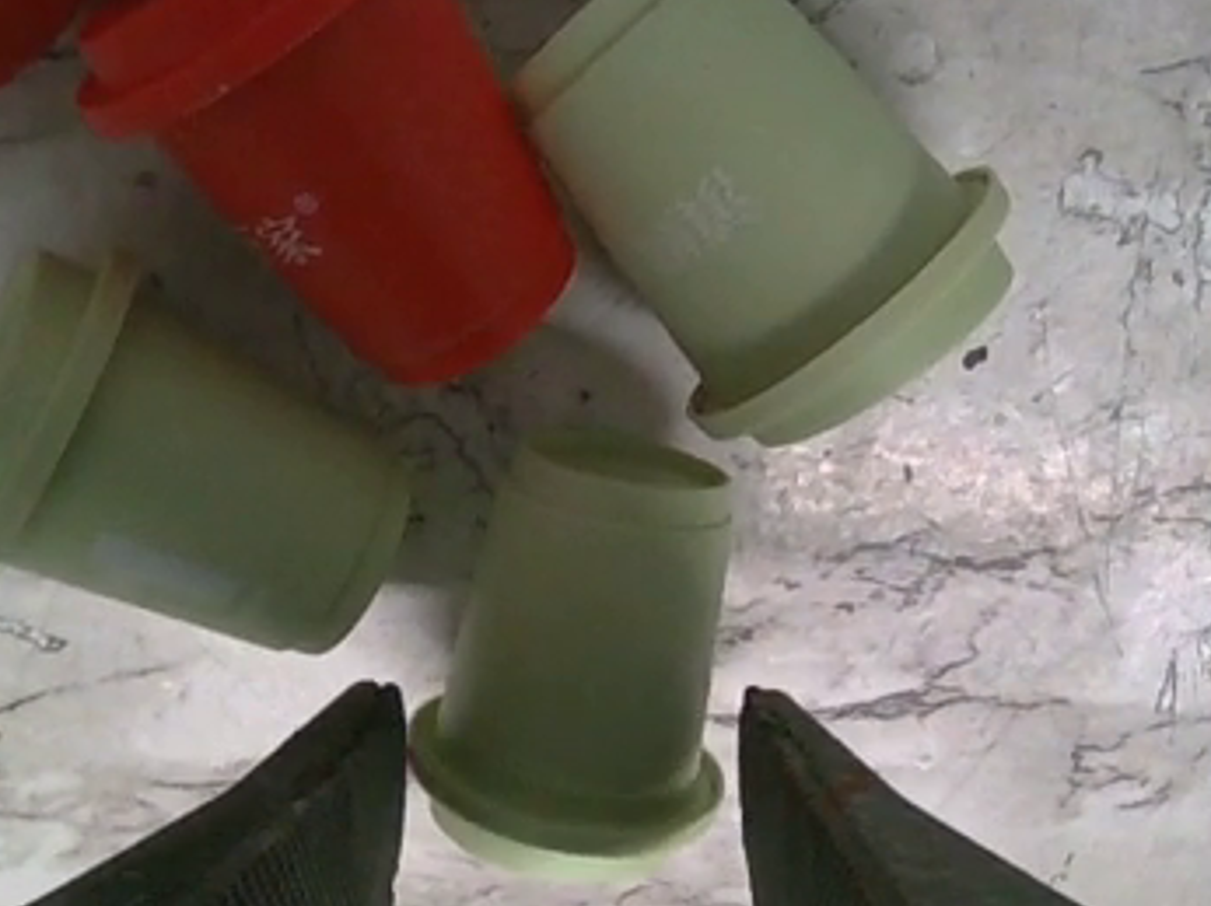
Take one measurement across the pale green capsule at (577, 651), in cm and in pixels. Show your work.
Actual size ≈ 2.8 cm
Edge pixels: (455, 648), (710, 656)
Size in pixels = sqrt((710 - 455)^2 + (656 - 648)^2) = 255 px
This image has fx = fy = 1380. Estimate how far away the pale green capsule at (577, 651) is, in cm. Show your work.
Depth = focal length * actual size / size in pixels = 1380 * 2.8 / 255 = 15.2 cm
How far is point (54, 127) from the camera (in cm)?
14.1
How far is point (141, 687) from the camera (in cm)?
17.3
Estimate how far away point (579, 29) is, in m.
0.118
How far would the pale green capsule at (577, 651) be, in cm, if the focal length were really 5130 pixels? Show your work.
Depth = focal length * actual size / size in pixels = 5130 * 2.8 / 255 = 56.3 cm
